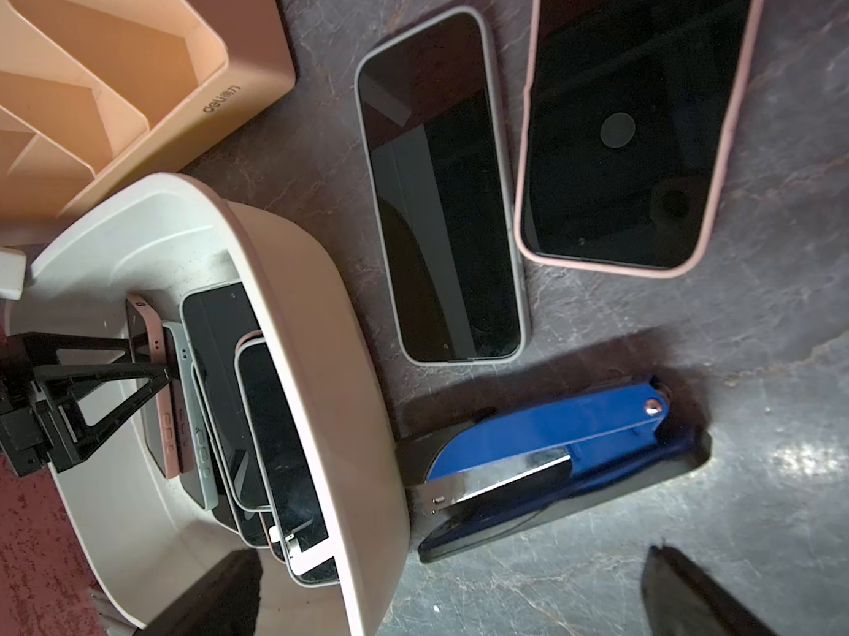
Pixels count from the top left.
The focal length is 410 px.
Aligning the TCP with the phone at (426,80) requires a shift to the left.
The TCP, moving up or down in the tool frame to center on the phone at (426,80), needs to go 10cm up.
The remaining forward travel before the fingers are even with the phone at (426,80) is 16cm.
